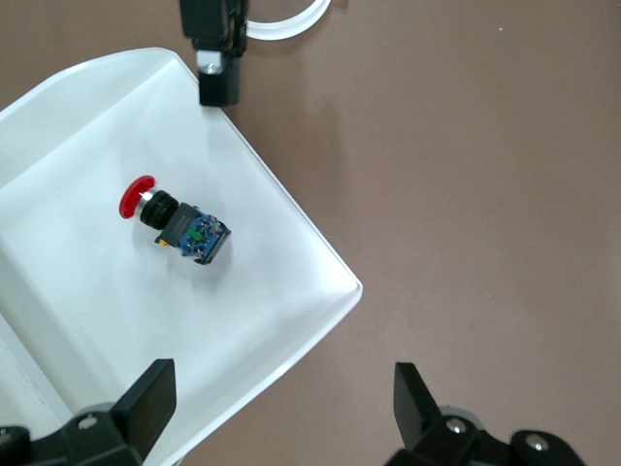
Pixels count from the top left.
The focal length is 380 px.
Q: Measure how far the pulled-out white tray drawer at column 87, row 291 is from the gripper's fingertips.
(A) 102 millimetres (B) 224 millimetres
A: (B)
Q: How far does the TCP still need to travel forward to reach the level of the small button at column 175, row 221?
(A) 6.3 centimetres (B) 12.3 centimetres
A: (B)
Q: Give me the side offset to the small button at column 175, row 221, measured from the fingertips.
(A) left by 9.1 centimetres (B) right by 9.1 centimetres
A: (A)
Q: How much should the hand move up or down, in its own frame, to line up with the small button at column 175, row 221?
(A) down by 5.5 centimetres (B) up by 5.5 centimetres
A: (B)
